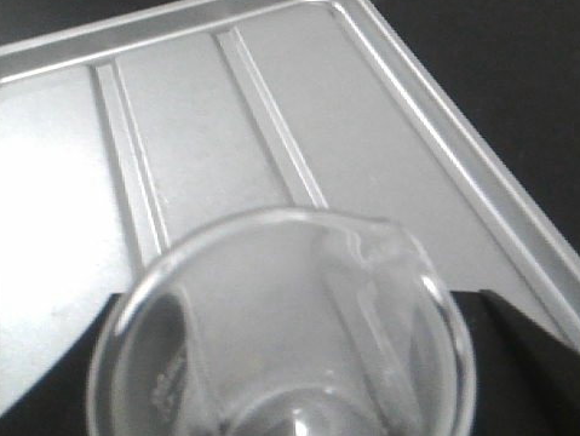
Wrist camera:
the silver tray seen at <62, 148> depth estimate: 18.5 cm
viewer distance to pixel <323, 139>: 17.9 cm
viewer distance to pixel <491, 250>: 15.1 cm
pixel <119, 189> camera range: 17.3 cm
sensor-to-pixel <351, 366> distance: 11.9 cm
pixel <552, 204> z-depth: 16.3 cm
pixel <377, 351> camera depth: 11.4 cm
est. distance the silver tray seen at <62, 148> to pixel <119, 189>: 2.7 cm
